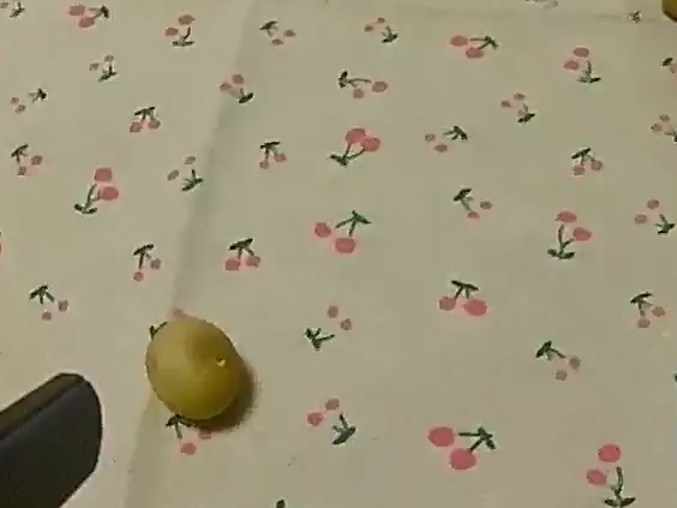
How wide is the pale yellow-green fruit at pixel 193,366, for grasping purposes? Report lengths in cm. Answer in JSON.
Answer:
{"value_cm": 2.5}
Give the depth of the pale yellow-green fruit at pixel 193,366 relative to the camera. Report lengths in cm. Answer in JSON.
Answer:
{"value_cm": 22.5}
